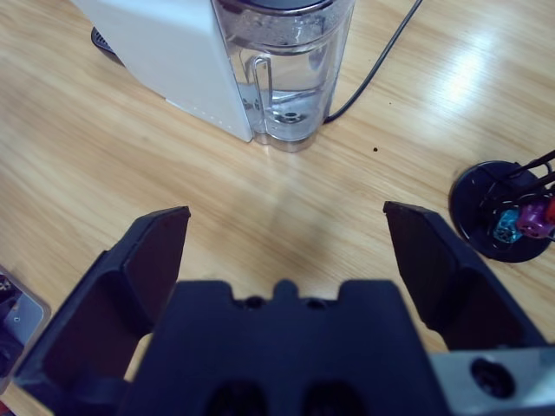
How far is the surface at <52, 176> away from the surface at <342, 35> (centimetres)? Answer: I get 35.3cm.
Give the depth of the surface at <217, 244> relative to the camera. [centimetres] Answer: Around 27.9cm.
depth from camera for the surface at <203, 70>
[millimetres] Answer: Maybe 212mm.
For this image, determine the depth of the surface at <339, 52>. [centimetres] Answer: Around 20.7cm.
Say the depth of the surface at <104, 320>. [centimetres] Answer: Roughly 6.9cm.
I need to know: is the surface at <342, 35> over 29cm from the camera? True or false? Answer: False.
